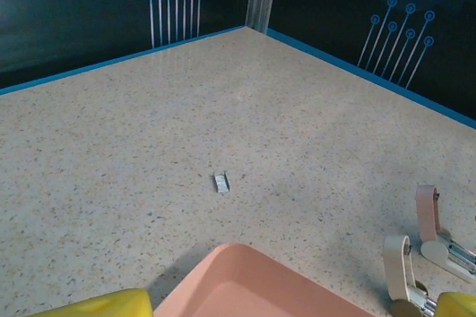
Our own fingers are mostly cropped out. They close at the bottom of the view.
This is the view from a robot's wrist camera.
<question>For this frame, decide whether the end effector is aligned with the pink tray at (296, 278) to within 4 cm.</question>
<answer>no</answer>
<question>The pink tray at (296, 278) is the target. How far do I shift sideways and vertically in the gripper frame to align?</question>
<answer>0.3 cm to the right and 10.4 cm down</answer>
